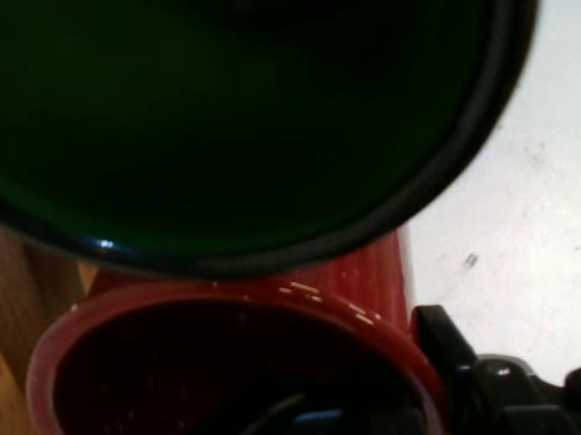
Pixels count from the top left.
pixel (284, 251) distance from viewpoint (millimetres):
120
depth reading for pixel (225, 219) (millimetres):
124
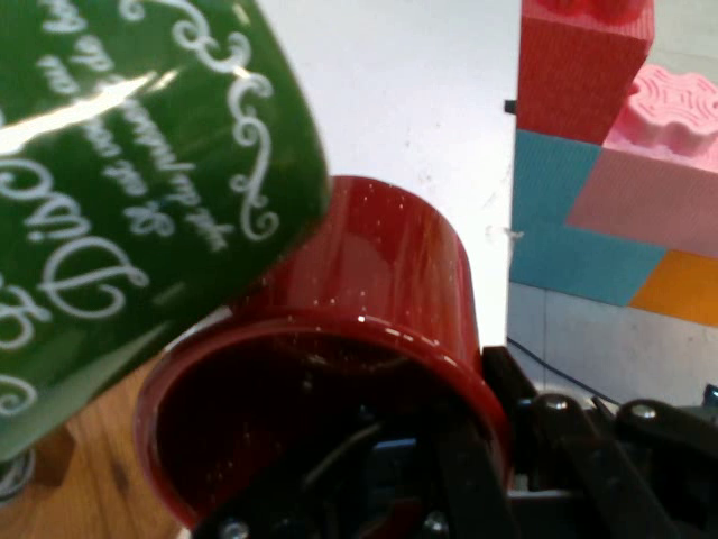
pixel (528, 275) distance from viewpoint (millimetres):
1098
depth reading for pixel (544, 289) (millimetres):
1116
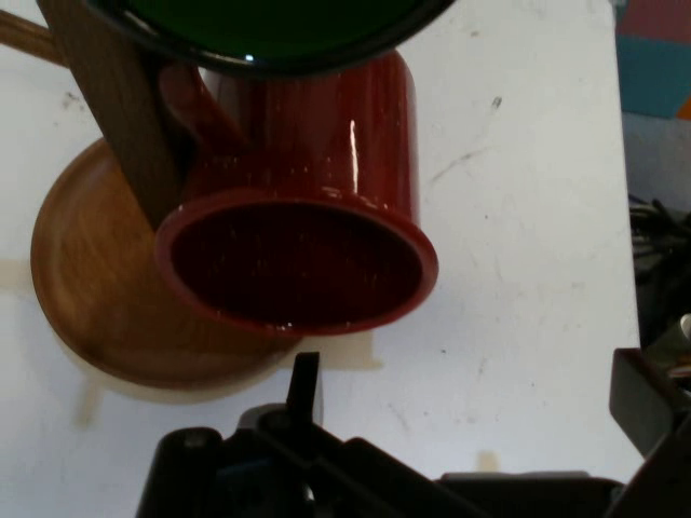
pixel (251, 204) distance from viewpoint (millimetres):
200
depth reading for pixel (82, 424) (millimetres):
300
